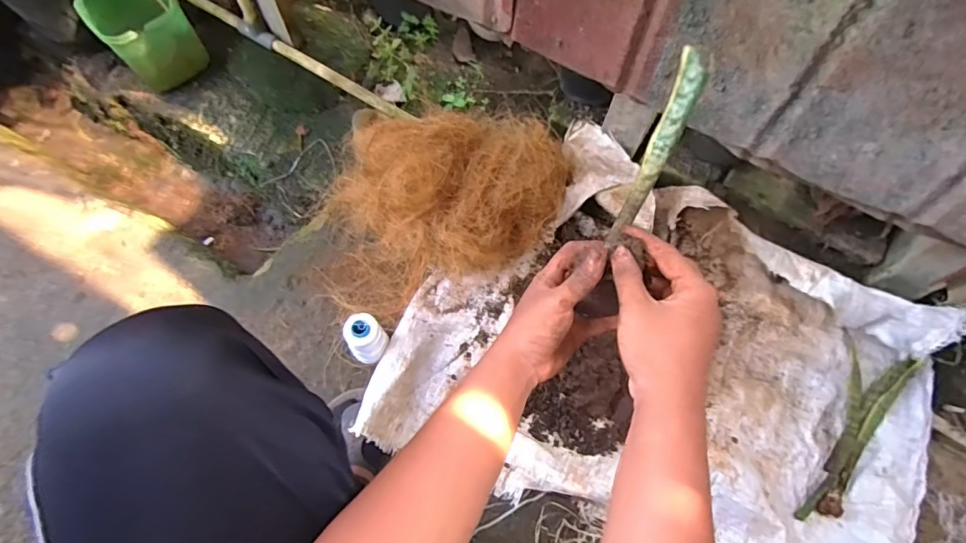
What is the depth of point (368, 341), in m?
0.714
